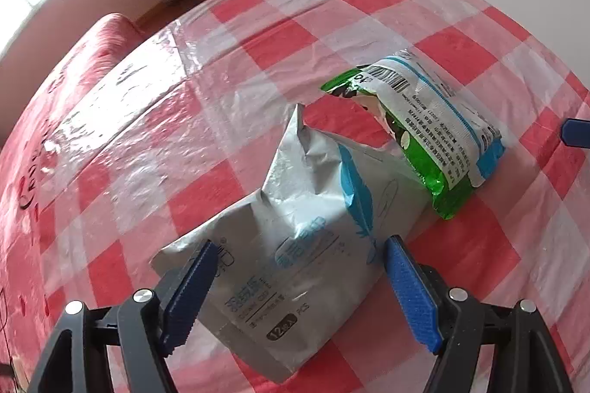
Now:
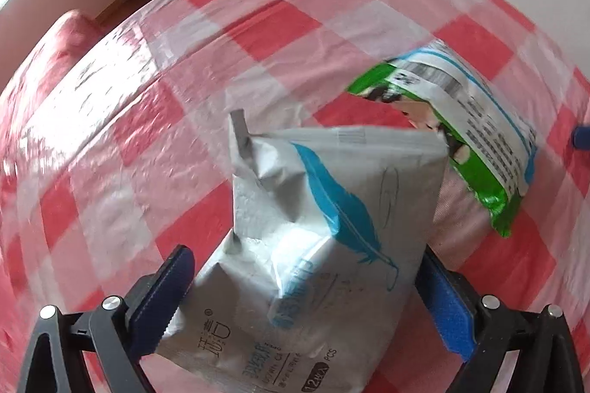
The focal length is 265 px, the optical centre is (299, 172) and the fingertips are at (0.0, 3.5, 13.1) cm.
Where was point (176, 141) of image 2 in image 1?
[194, 129]
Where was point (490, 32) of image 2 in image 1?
[476, 41]
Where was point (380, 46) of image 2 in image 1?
[362, 57]
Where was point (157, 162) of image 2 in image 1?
[177, 144]
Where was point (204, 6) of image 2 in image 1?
[228, 21]
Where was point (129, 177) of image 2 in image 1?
[154, 155]
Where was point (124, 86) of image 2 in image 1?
[158, 85]
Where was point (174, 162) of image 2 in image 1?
[190, 145]
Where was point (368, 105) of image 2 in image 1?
[342, 104]
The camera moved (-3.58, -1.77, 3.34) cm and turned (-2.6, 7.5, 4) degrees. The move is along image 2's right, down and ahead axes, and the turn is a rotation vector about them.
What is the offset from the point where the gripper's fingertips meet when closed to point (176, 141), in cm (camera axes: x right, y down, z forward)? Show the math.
Match in image 1: (194, 129)
Lens distortion: small
Corrected for the turn = (194, 129) rotated by (2.6, -7.5, -4) degrees = (147, 123)
Shift in x = 147 - 176 = -29 px
Pixels from centre = 147 - 299 = -152 px
Depth = (focal length × move right - pixels from centre × move ahead) / shift = (265 × (-3.58) - (-152) × 3.34) / (-29) = (-948.7 - (-507.68)) / (-29) = -441.02 / (-29) = 15.2 cm
Right of the camera ≈ -7.7 cm
Down from the camera ≈ -2.0 cm
From the fingertips = (right, down, depth) - fingertips = (-7.7, -2.0, 15.2) - (0.0, 3.5, 13.1) = (-7.7, -5.5, 2.1) cm
Between the fingers? no
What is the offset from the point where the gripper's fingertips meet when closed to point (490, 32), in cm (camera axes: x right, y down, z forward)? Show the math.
Match in image 1: (476, 41)
Lens distortion: too large to triangulate
Depth ≈ 15.6 cm
Right of the camera ≈ 16.1 cm
Down from the camera ≈ -11.9 cm
From the fingertips = (right, down, depth) - fingertips = (16.1, -11.9, 15.6) - (0.0, 3.5, 13.1) = (16.1, -15.4, 2.5) cm
Between the fingers? no
